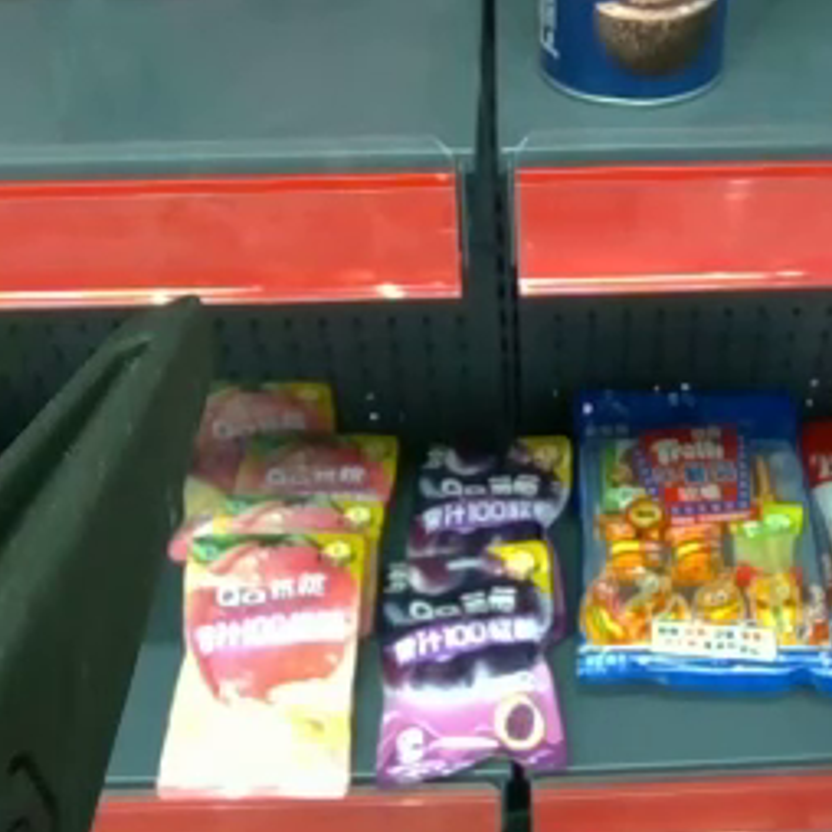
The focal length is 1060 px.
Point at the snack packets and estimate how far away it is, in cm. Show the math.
Pixel: (689, 551)
Endpoints: (584, 542), (813, 542)
Span in pixels = 813 - 584 = 229 px
Actual span ≈ 15.1 cm
Depth = focal length * actual span / span in pixels = 1060 * 15.1 / 229 = 69.9 cm
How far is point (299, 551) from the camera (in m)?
0.678
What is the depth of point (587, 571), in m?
0.679
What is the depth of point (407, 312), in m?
0.735
